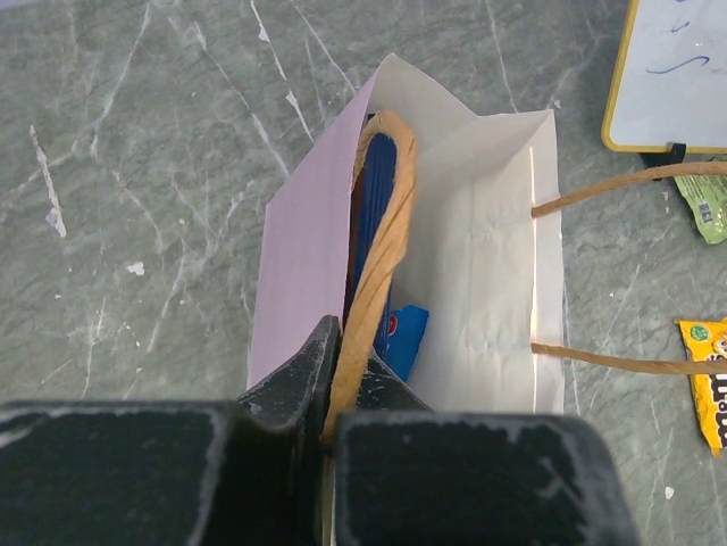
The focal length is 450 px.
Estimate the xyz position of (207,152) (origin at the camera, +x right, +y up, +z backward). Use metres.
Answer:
(-0.139, 0.110, -0.396)

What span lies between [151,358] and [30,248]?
5.30 inches

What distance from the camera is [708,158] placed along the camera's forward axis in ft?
1.537

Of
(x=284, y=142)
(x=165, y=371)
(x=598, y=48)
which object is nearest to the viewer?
(x=165, y=371)

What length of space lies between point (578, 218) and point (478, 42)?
0.693 feet

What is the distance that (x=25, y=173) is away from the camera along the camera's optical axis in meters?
0.370

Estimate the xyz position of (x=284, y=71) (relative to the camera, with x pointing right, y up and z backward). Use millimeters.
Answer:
(-75, 196, -424)

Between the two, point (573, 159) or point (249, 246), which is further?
point (573, 159)

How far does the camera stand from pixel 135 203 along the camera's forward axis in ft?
1.239

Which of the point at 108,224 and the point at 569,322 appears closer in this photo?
the point at 108,224

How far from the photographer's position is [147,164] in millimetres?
386

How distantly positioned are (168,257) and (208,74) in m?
0.178

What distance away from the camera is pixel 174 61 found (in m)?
0.409

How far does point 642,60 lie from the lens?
0.401 meters

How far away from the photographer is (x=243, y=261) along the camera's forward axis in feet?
1.250

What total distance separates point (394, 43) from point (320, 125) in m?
0.122

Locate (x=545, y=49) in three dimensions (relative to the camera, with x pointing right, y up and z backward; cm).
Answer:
(19.8, 24.4, -47.5)

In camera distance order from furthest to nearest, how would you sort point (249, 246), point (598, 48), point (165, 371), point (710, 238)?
point (598, 48) > point (710, 238) > point (249, 246) > point (165, 371)

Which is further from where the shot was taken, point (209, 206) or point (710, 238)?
point (710, 238)

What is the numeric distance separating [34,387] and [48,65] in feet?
0.916

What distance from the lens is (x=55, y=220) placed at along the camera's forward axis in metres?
0.365

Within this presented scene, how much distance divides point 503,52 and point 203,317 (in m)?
0.401

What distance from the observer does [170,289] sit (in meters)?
0.368
